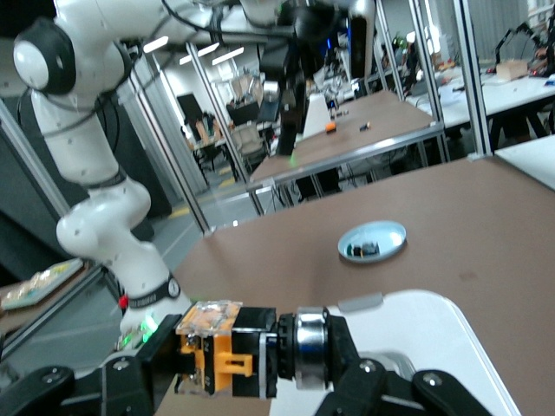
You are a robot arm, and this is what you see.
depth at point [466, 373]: 13 inches
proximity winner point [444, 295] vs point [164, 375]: point [164, 375]
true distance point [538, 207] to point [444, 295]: 15 inches
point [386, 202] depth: 45 inches
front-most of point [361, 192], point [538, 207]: point [538, 207]
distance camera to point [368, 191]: 51 inches
